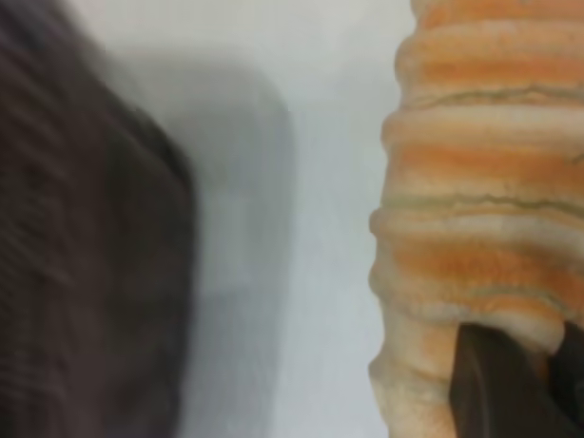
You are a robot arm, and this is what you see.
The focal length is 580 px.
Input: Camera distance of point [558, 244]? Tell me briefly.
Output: About 9.7 centimetres.
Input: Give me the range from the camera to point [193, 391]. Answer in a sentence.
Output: The camera is 22.4 centimetres from point [193, 391].
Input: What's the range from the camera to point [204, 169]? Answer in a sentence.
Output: It's about 22.1 centimetres away.
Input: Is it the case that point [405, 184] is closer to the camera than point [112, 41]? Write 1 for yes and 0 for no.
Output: 1
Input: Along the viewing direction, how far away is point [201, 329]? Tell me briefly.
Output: 22.3 centimetres or so.
